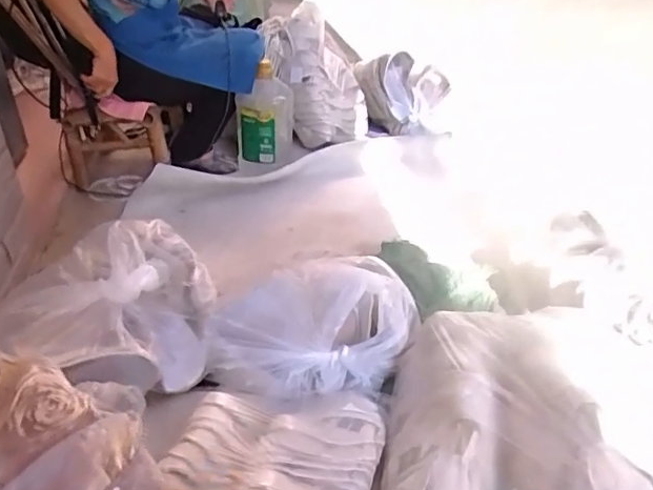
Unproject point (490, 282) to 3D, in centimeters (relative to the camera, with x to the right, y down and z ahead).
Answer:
(33.8, 7.7, 124.9)

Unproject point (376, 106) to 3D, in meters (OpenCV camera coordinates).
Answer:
(0.166, -0.462, 1.970)

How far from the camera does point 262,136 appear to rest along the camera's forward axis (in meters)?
1.70

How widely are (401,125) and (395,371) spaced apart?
48.11 inches

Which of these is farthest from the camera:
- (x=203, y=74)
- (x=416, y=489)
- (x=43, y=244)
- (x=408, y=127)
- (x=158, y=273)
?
(x=408, y=127)

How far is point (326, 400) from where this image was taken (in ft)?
2.97

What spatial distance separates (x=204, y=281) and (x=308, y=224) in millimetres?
681

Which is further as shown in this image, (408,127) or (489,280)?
(408,127)

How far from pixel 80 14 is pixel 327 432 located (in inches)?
45.60

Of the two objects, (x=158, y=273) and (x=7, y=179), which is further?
(x=7, y=179)

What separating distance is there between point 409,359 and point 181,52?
3.578 ft

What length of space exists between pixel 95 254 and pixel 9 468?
755 mm

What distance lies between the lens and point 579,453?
761 mm

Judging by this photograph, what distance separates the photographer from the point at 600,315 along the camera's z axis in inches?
38.05

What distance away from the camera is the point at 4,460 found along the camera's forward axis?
0.24 metres

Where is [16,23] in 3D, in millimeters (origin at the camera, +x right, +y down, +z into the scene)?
(-814, -582, 1468)

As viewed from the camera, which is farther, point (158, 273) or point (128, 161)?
point (128, 161)

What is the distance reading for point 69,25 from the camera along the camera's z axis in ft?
4.56

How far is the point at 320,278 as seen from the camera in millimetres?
888

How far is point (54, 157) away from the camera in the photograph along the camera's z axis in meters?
2.01

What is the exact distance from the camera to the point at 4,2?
1.42m

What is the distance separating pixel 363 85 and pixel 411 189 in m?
0.41

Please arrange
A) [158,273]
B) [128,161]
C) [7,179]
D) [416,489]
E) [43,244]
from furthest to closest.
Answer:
[128,161]
[43,244]
[7,179]
[158,273]
[416,489]
